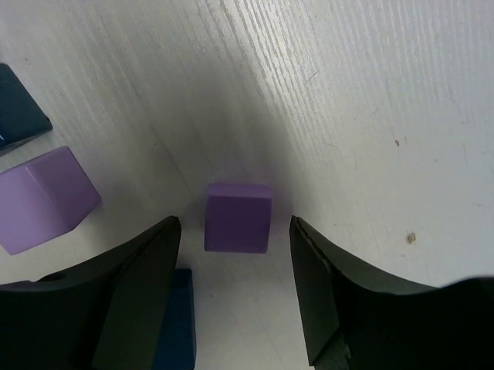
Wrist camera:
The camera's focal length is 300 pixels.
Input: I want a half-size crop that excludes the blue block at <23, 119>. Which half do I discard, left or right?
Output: left
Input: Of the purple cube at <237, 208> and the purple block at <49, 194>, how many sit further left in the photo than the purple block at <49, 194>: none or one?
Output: none
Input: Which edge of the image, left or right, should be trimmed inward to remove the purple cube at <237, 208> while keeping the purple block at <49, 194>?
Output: right
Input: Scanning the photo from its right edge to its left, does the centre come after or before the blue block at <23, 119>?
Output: before
